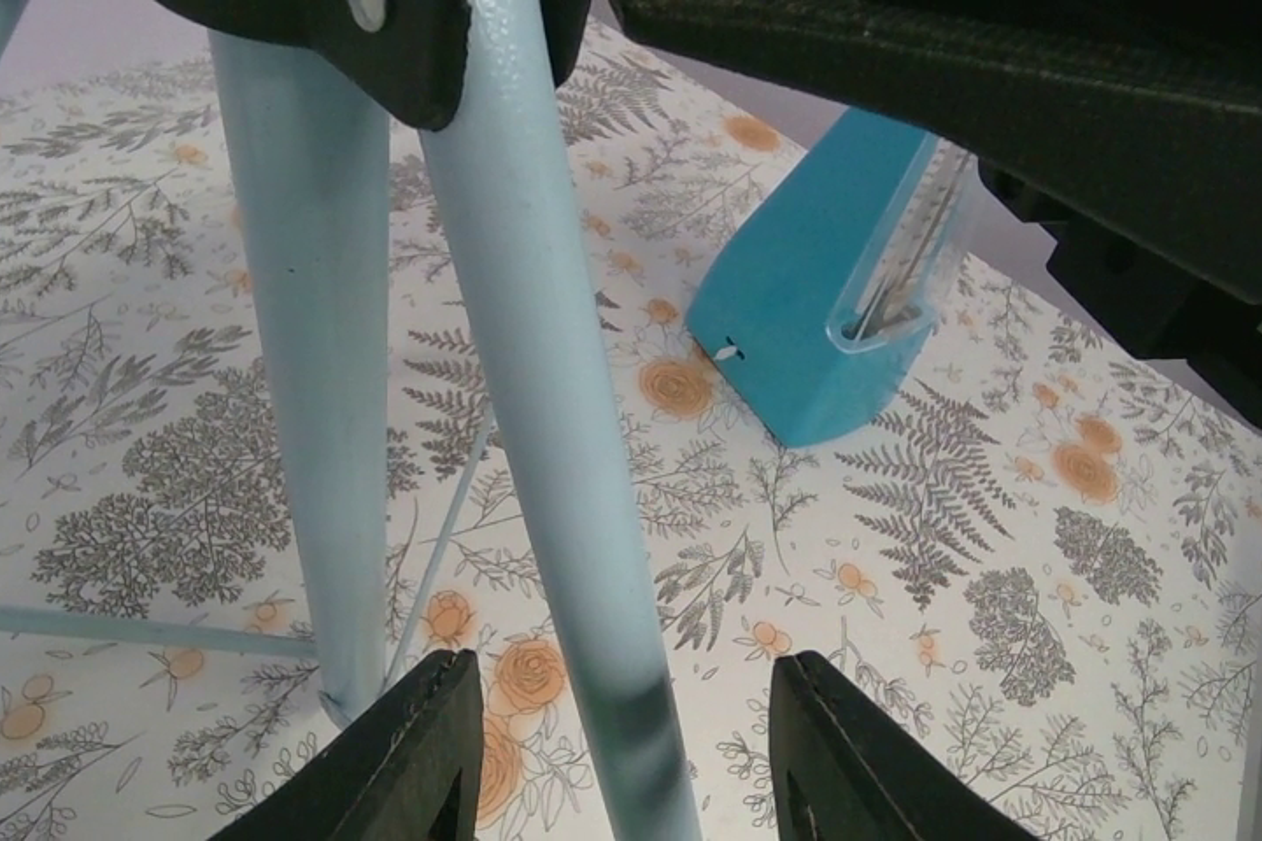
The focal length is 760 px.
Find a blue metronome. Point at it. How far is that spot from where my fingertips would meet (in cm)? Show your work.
Where the fingertips would meet: at (629, 692), depth: about 9.5 cm
Blue metronome: at (831, 275), depth: about 35.0 cm
Ahead = object depth - fingertip depth = 35.0 - 9.5 = 25.5 cm
Right of the fingertips: about 9.8 cm
Down from the fingertips: about -10.0 cm
Distance = sqrt(ahead^2 + right^2 + down^2) = sqrt(25.5^2 + 9.8^2 + (-10.0)^2) = 29.1 cm
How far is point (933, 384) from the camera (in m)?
0.46
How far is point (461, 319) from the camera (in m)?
0.40
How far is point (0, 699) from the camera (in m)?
0.24
